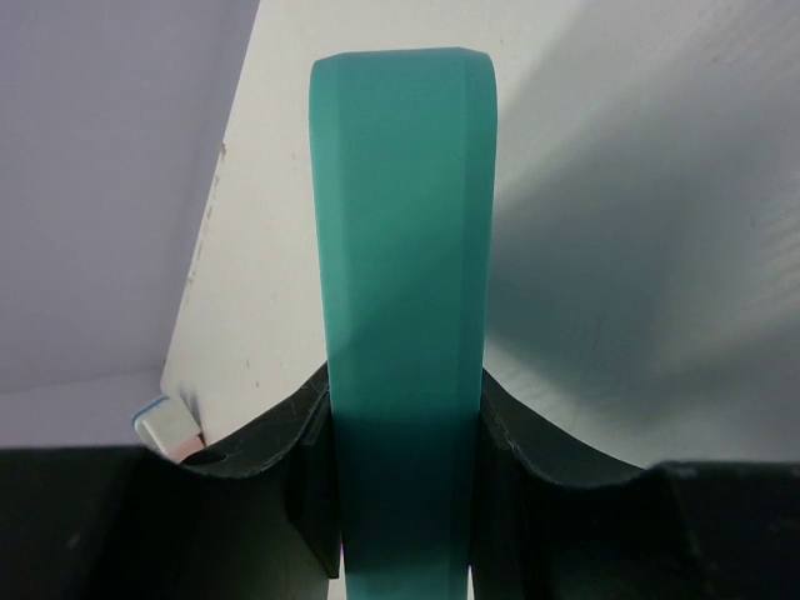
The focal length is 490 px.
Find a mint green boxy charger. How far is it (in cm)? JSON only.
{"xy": [404, 121], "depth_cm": 8.0}
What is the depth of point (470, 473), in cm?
10.3
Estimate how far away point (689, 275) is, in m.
0.13
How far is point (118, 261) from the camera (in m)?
0.58
